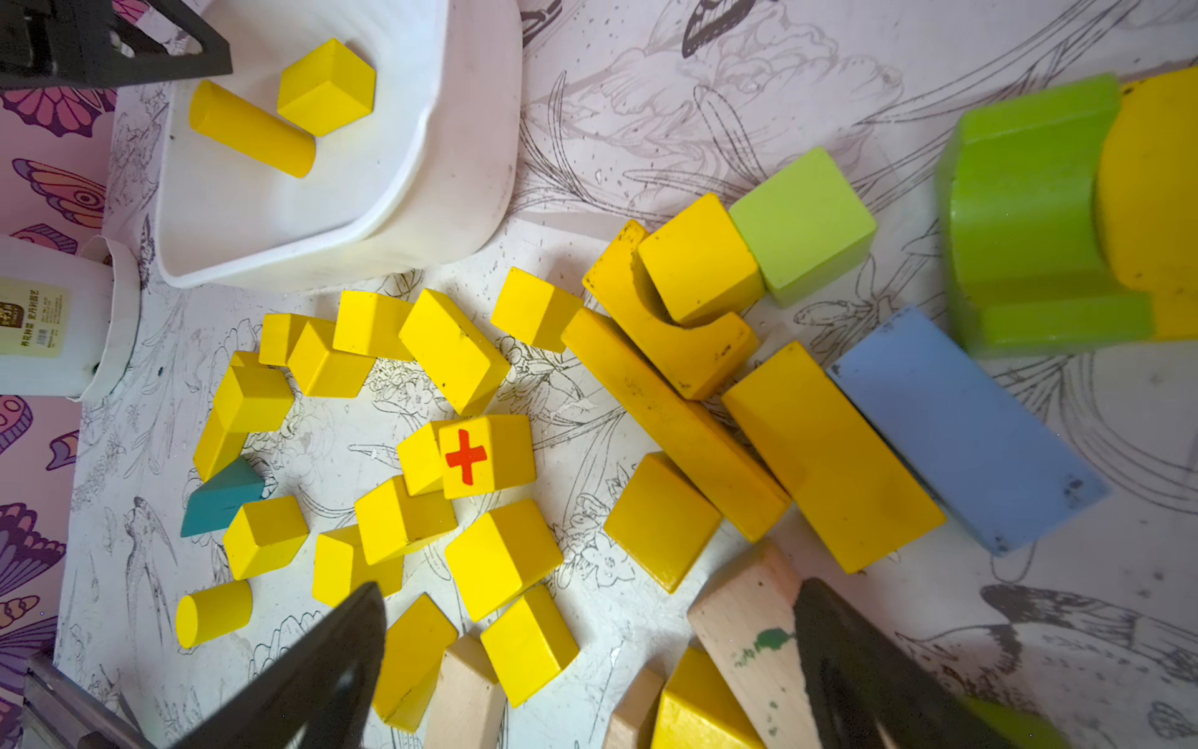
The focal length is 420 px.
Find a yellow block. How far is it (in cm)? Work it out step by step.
Position in the image: (717, 464)
Opposite edges: (576, 314), (774, 524)
Size in the image = √((774 - 576)² + (524 - 314)²) = 289 px
Real size ≈ 9.0 cm
Depth = focal length × real size / size in the image = 420 × 9.0 / 289 = 13.1 cm
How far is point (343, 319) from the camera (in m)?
0.223
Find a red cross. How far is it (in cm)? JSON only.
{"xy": [468, 456], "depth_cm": 17.5}
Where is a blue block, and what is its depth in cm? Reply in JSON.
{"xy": [996, 466], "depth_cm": 11.0}
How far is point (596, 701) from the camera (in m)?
0.170
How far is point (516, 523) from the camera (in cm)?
17.3
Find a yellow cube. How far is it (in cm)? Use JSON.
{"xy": [326, 87], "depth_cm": 25.3}
